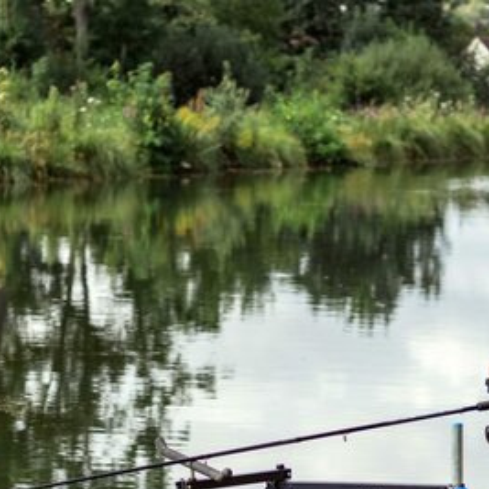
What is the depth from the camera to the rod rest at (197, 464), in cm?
649.6
